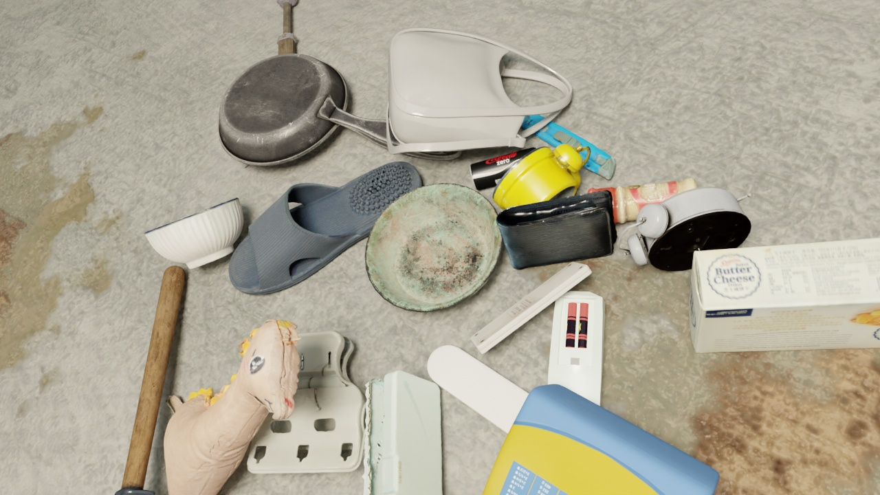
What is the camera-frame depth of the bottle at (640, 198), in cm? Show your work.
Opposite edges: (587, 192), (695, 180)
True span parallel to the image plane ≈ 11.3 cm
Apparent span = √((695 - 587)² + (192 - 180)²) = 109 px
Focal length ≈ 630 px
Distance = focal length · true span / apparent span = 630 · 11.3 / 109 = 65.3 cm
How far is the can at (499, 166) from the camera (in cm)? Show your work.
Opposite edges: (470, 168), (535, 149)
True span parallel to the image plane ≈ 7.9 cm
Apparent span = √((535 - 470)² + (168 - 149)²) = 68 px
Distance = focal length · true span / apparent span = 630 · 7.9 / 68 = 73.2 cm
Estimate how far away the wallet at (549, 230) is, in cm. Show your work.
Opposite edges: (503, 241), (614, 223)
True span parallel to the image plane ≈ 11.5 cm
Apparent span = √((614 - 503)² + (241 - 223)²) = 112 px
Distance = focal length · true span / apparent span = 630 · 11.5 / 112 = 64.7 cm
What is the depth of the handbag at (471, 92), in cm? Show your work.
Opposite edges: (388, 91), (572, 91)
True span parallel to the image plane ≈ 21.9 cm
Apparent span = 572 - 388 = 184 px
Distance = focal length · true span / apparent span = 630 · 21.9 / 184 = 75.0 cm
